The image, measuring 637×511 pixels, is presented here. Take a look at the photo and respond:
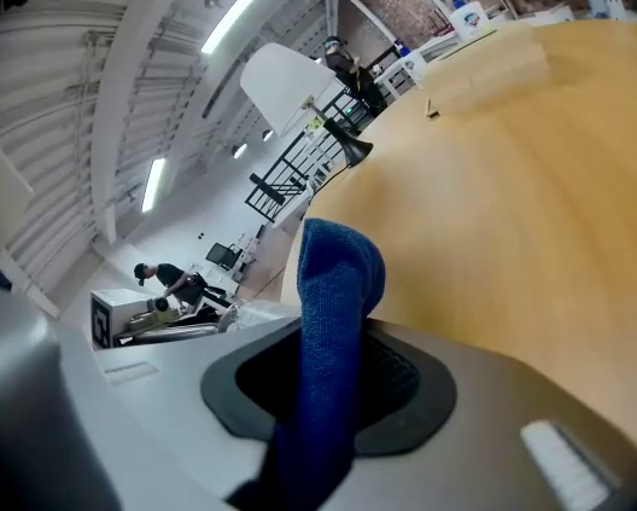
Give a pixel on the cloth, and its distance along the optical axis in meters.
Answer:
(338,289), 0.089 meters

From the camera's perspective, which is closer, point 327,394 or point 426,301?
point 327,394

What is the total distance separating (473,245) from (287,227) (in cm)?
348.8

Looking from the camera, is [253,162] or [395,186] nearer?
[395,186]

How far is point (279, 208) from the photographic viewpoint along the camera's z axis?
13.684 ft

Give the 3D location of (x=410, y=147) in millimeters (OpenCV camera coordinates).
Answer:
(168, -192, 270)

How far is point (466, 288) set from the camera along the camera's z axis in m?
0.118

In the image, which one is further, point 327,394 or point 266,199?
point 266,199

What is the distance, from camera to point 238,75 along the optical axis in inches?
92.55

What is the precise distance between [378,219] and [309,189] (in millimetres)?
2638

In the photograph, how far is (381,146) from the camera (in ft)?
1.221

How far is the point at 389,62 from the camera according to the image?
185.2 centimetres

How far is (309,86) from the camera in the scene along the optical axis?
0.916 feet

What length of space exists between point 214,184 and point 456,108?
539.1 centimetres

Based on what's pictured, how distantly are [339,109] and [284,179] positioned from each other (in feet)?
6.065

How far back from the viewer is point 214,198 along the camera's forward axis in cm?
431.7

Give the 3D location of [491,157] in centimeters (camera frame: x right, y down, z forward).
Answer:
(19.1, -10.2, 13.2)

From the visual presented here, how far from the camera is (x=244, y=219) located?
467.2 cm
